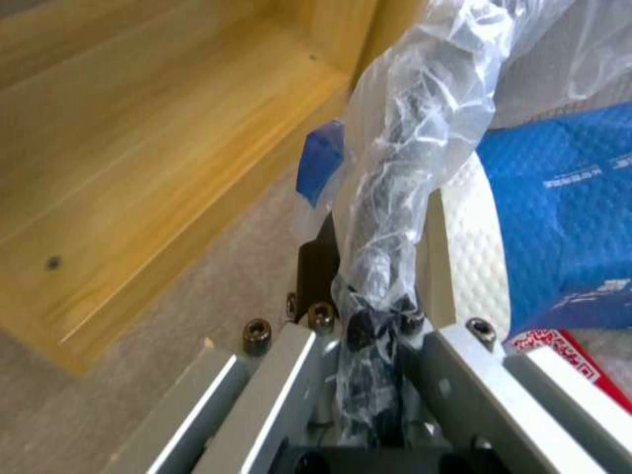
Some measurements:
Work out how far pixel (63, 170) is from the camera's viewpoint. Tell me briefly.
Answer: 0.406 metres, roughly.
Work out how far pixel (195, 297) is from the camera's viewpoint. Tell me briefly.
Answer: 0.479 metres, roughly.
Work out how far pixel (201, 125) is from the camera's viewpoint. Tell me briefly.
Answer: 0.491 metres, roughly.
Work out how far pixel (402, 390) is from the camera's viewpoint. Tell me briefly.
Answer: 0.103 metres, roughly.
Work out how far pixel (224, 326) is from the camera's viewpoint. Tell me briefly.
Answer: 0.475 metres, roughly.
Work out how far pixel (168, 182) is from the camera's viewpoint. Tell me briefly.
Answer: 0.438 metres, roughly.
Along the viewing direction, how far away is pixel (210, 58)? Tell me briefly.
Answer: Looks like 0.550 metres.
